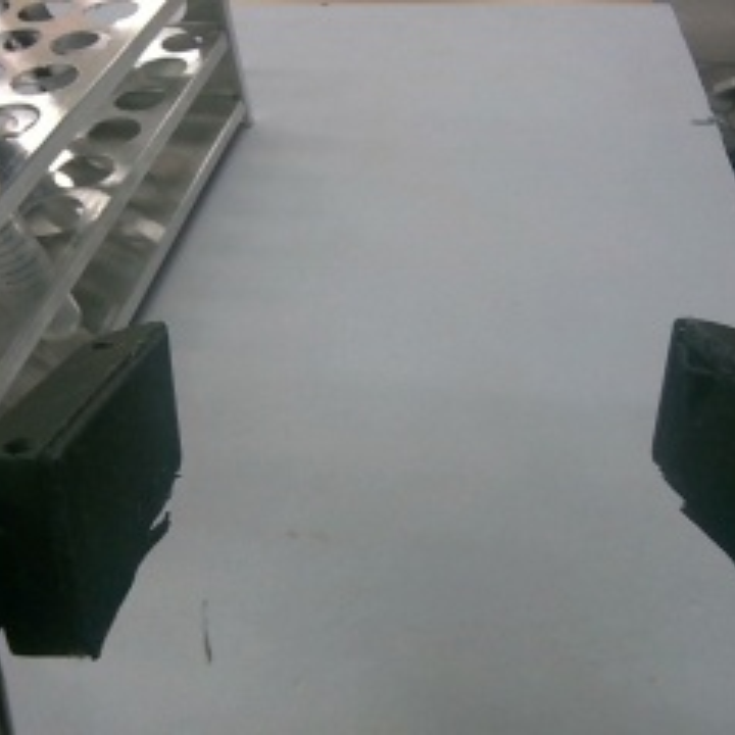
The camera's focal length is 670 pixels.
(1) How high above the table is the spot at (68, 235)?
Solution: 44 mm
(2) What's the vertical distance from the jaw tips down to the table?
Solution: 68 mm
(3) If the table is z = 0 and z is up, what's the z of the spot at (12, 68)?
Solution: 75 mm
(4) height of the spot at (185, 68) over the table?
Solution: 43 mm
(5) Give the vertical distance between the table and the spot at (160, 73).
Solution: 43 mm
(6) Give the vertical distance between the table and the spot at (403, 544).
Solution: 0 mm
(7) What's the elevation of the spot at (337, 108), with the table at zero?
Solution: 0 mm
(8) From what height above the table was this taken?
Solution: 159 mm
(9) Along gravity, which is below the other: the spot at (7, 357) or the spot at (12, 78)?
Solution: The spot at (7, 357)
